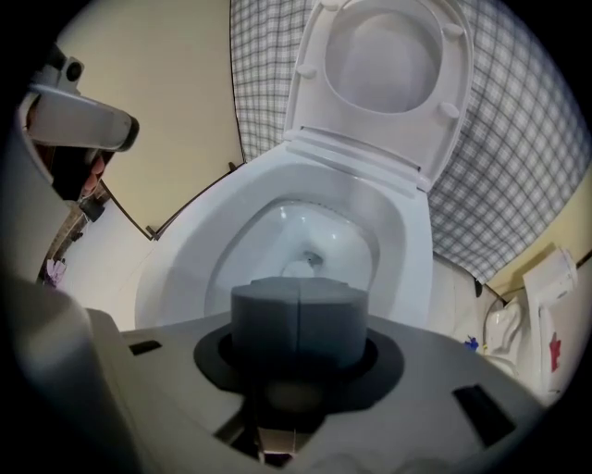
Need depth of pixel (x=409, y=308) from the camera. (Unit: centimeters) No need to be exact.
Pixel (x=409, y=308) sits about 11 centimeters away.

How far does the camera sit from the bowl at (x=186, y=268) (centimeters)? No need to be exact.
About 14 centimeters from the camera.

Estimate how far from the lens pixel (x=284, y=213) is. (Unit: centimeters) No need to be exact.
Depth: 36 centimeters.

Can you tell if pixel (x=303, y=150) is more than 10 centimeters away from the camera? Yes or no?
yes

